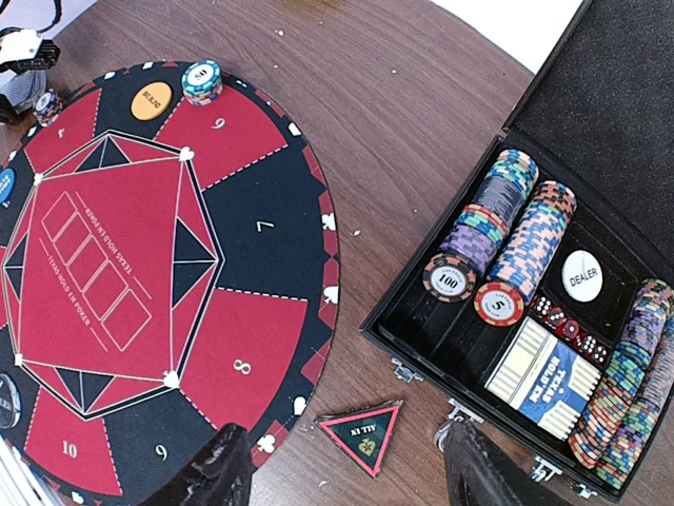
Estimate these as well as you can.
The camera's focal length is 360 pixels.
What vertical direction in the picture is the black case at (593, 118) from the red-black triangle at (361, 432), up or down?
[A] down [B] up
B
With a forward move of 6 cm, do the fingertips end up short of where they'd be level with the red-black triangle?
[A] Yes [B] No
A
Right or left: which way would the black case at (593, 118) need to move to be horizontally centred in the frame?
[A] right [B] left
B
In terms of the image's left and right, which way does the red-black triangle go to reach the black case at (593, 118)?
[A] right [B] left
A
